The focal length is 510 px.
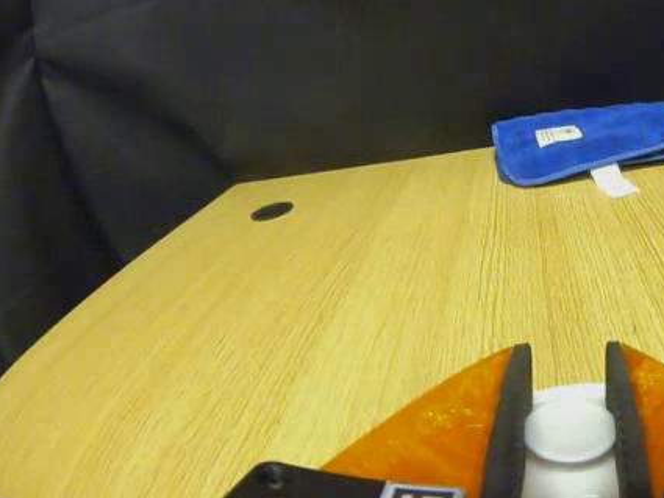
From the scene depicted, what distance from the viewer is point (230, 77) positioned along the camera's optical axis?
657 mm

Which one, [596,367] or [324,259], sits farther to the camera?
[324,259]

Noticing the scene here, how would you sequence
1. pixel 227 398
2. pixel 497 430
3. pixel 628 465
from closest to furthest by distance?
1. pixel 628 465
2. pixel 497 430
3. pixel 227 398

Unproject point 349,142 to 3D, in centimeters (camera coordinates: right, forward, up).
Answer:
(2.1, 68.2, 16.3)

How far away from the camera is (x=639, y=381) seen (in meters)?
0.113

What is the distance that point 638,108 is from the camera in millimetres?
475

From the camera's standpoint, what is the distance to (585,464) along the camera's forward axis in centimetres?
9.5

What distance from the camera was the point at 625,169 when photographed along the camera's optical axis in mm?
442

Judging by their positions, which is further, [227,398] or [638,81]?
[638,81]

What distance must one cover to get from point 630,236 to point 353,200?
0.335 metres

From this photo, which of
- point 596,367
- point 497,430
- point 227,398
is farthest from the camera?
point 227,398

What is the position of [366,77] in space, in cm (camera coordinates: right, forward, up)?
(3.5, 60.8, 24.5)

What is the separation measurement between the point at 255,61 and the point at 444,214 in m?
0.358

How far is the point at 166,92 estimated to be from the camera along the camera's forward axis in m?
0.689

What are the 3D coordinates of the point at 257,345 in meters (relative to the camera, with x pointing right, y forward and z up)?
(-0.060, 0.365, -0.080)

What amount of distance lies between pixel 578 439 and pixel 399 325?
9.37 inches

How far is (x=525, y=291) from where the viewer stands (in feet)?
1.063

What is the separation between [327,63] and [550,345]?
1.643 ft

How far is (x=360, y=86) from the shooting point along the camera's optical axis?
0.621 metres

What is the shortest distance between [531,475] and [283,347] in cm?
26.7

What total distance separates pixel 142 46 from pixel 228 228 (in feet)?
1.062

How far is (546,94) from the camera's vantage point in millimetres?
530

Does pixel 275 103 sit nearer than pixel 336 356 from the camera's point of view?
No
